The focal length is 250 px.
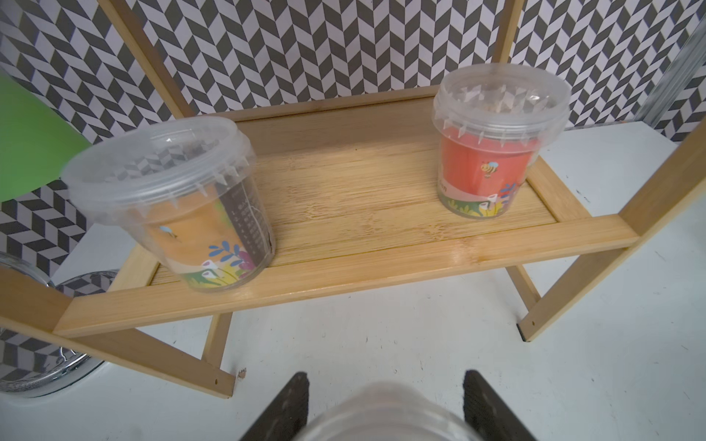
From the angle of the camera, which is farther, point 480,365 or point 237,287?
point 480,365

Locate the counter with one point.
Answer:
(381, 335)

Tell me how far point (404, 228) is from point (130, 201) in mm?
134

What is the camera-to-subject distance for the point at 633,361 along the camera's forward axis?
0.265 m

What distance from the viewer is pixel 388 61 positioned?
0.446 meters

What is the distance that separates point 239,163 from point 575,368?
35.6 centimetres

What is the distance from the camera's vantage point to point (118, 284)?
14.5cm

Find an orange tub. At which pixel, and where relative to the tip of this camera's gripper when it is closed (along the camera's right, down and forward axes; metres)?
(183, 213), offset (-0.075, -0.058, 0.002)

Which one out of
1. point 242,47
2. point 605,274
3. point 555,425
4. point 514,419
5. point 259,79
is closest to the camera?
point 514,419

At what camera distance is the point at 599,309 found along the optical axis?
0.988 ft

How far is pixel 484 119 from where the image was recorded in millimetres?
124

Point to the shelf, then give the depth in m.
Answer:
[344, 267], 0.147 m

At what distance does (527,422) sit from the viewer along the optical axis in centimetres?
23.9

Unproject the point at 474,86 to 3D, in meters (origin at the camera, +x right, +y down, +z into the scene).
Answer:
(0.063, -0.088, 0.155)

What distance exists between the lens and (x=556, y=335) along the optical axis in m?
0.285

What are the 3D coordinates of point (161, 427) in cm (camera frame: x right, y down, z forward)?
(-21.8, 18.4, 25.2)

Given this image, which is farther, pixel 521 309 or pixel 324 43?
pixel 324 43

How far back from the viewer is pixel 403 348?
28.6cm

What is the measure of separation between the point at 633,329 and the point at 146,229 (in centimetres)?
44.6

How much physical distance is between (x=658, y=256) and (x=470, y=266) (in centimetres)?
39.1

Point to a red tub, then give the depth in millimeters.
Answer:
(493, 153), 128 millimeters

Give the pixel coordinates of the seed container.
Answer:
(381, 416)
